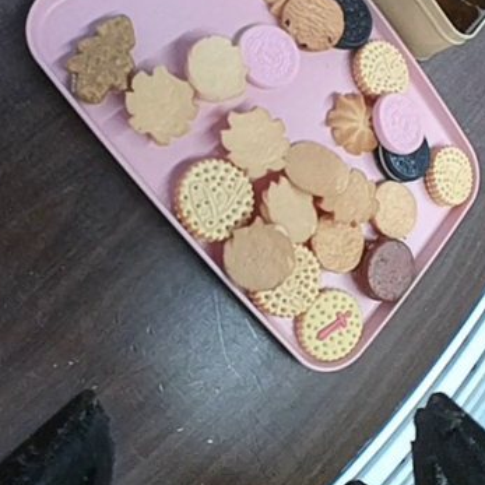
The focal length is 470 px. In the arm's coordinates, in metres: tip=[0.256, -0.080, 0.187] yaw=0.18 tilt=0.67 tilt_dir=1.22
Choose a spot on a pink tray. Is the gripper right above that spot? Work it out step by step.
Pink tray: pixel (176, 3)
Spot straight below the gripper: (146, 309)
Gap right in the picture ≈ 0.010 m
Gap up in the picture ≈ 0.189 m
Picture right, in the arm's axes = (cos(yaw), sin(yaw)) = (cos(0.18), sin(0.18)) = (0.984, 0.179)
Picture up, in the arm's axes = (-sin(yaw), cos(yaw)) = (-0.179, 0.984)
Move = gap right · picture right + gap up · picture up = 0.010 · (0.984, 0.179) + 0.189 · (-0.179, 0.984) = (-0.024, 0.188) m
Target = tip + move = (0.256, -0.080) + (-0.024, 0.188) = (0.232, 0.108) m
Length of the move = √((-0.024)² + 0.188²) = 0.190 m
Lined up (within 0.02 m)? 0.190 ≥ 0.02, so no
